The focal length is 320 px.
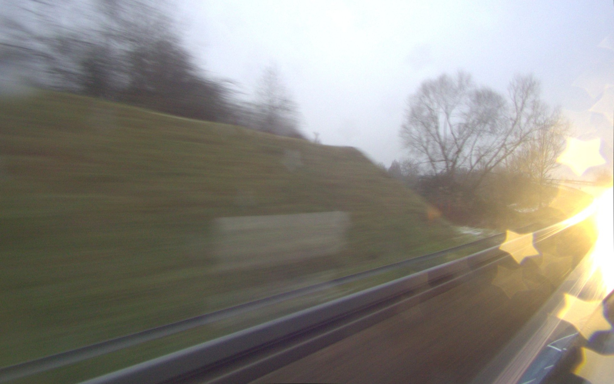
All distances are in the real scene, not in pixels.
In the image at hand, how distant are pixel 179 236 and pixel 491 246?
516 inches

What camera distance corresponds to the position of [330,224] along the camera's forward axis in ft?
25.5

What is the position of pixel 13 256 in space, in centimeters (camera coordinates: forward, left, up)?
(388, 353, -80)

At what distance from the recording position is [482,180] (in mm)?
29549

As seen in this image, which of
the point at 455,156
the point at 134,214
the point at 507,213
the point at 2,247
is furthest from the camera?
the point at 455,156

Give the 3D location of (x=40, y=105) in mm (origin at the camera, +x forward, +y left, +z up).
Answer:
(6268, 5183, 1573)

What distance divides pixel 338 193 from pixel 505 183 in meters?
25.1

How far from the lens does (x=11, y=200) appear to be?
14.4ft

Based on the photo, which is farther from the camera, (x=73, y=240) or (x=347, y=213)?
(x=347, y=213)

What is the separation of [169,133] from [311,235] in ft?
13.4

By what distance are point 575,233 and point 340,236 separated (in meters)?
9.14

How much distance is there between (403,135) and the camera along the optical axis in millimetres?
32846

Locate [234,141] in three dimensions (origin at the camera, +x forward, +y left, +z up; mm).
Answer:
(8765, 1879, 1246)

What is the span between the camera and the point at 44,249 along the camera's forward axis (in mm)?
4094

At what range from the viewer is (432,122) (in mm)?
34799

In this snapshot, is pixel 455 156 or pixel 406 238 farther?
pixel 455 156

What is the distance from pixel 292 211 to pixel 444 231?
6809 millimetres

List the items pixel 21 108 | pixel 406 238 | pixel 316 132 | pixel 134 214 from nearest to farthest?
pixel 134 214, pixel 21 108, pixel 406 238, pixel 316 132

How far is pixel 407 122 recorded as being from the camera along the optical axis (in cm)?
3445

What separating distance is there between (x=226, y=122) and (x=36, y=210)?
7.44 meters

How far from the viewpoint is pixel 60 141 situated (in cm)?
573

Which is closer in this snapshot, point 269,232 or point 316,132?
point 269,232

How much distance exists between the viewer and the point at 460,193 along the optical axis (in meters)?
26.8
